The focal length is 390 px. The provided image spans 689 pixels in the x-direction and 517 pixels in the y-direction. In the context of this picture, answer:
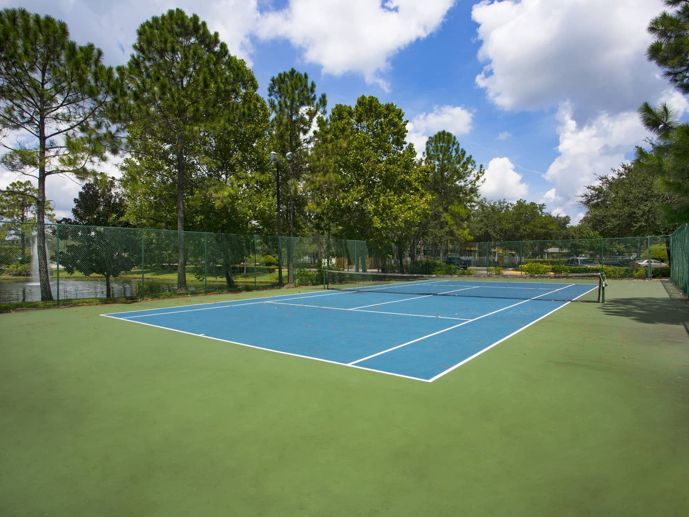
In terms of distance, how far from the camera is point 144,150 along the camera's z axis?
1847cm

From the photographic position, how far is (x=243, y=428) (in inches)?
140

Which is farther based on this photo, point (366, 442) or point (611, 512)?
point (366, 442)

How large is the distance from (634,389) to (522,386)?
1.25 metres

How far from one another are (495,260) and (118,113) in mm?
25581

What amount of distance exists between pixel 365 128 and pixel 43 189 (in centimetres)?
1813

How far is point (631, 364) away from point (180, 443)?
5982 millimetres

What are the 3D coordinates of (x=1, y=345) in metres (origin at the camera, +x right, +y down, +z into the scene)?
(-6.33, 1.59, 7.20)

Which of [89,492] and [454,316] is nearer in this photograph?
[89,492]

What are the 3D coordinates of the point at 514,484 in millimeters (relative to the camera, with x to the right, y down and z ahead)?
(1156, 1534, 2635)

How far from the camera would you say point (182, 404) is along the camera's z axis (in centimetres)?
420

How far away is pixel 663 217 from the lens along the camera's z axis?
11.0 metres

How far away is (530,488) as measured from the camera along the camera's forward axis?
2.59 m

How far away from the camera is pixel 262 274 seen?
65.9 ft

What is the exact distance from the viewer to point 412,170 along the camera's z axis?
26.3 m

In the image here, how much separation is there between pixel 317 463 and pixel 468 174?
1348 inches

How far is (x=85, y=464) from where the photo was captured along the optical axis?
116 inches

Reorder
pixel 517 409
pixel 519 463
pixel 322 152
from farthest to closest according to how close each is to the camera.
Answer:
pixel 322 152 → pixel 517 409 → pixel 519 463

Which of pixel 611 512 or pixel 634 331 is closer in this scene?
pixel 611 512

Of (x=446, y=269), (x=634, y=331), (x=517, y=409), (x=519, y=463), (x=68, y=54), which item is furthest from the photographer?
(x=446, y=269)

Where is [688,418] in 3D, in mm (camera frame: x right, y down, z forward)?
(3287, 1523, 3698)

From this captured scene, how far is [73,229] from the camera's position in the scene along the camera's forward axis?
1332 cm

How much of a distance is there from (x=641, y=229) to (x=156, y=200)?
33850 millimetres
